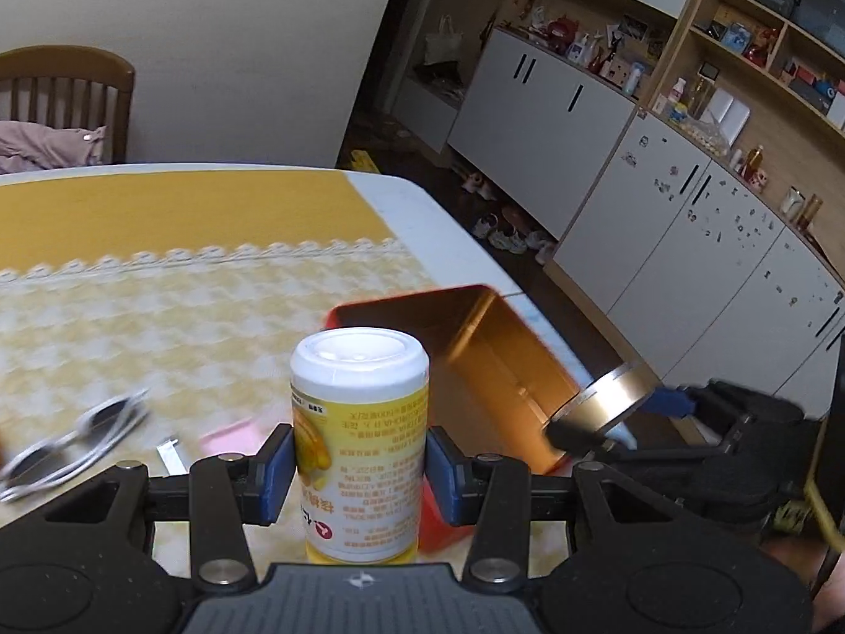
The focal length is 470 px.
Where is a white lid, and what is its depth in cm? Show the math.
Location: (345, 365)
Opposite edges: (291, 367), (428, 362)
Span in the image = √((428 − 291)² + (367 − 362)²) = 137 px
Physical span ≈ 3.9 cm
Distance from the camera = focal length × physical span / span in the image = 470 × 3.9 / 137 = 13.4 cm
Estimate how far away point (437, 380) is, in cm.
42.4
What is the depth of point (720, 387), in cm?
22.9
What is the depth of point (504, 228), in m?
2.292
